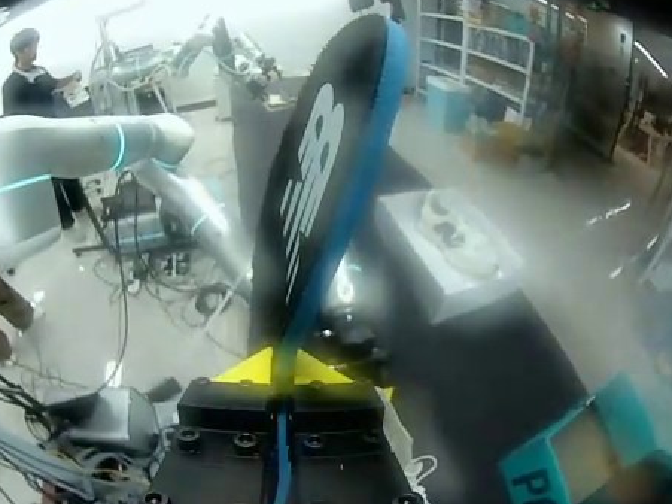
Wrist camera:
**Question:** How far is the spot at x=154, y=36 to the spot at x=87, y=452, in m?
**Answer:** 4.18 m

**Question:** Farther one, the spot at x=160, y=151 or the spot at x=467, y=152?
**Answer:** the spot at x=467, y=152

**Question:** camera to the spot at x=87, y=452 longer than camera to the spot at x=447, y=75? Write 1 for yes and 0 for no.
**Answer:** 0

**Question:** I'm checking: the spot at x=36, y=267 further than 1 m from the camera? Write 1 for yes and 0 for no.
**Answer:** 1

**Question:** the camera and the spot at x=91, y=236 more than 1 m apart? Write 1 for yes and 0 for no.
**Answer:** 1

